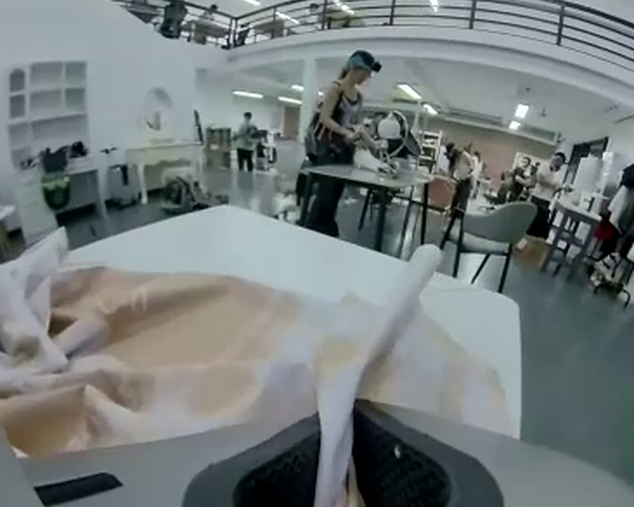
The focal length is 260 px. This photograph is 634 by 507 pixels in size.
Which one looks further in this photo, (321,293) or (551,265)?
(551,265)

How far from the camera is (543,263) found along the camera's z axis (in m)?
2.20

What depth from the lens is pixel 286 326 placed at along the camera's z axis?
276mm

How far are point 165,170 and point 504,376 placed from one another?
4.09 metres

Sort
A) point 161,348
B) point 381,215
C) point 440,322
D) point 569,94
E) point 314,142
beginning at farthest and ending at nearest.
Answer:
point 569,94 → point 314,142 → point 381,215 → point 440,322 → point 161,348

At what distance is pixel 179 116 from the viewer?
3.58 metres

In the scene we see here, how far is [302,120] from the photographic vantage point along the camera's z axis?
467.4 centimetres

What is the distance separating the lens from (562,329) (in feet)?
4.42

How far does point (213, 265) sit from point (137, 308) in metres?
0.15

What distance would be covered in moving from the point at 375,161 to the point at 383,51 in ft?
9.62

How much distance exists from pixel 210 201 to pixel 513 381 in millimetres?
3581

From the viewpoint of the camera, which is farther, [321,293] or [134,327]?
[321,293]

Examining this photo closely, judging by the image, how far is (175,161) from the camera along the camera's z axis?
3.47 m

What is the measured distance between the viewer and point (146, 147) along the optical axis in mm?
3084

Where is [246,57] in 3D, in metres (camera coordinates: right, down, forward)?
(-1.517, -3.993, 4.718)

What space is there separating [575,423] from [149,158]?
468.9 cm

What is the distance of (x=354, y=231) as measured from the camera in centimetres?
275.2

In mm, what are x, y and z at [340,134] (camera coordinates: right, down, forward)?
(158, -891, 1863)

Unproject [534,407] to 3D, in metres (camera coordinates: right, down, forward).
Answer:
(1.003, 0.717, 0.844)

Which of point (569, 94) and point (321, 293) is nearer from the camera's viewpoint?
point (321, 293)

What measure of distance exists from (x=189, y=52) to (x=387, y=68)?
328.3 cm

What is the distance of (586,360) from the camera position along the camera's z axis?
1.06 metres

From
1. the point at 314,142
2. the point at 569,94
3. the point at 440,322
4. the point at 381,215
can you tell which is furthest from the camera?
the point at 569,94
